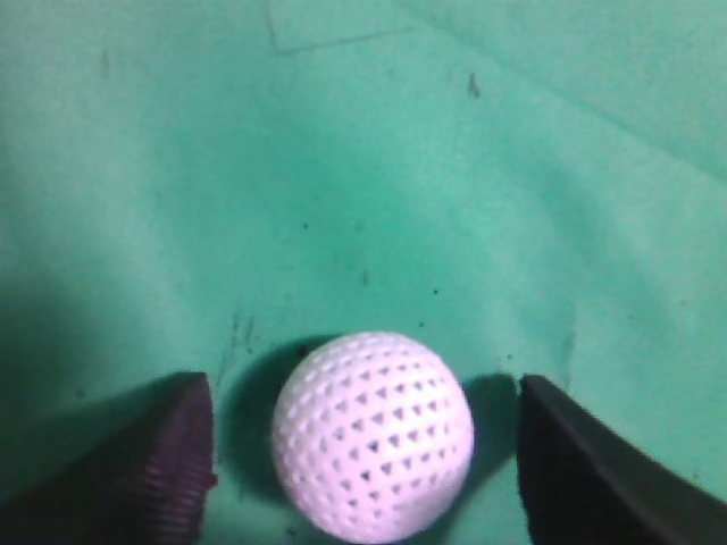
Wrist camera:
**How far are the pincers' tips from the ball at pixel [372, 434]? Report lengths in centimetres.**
2.0 cm

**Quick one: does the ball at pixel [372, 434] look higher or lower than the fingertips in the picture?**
lower

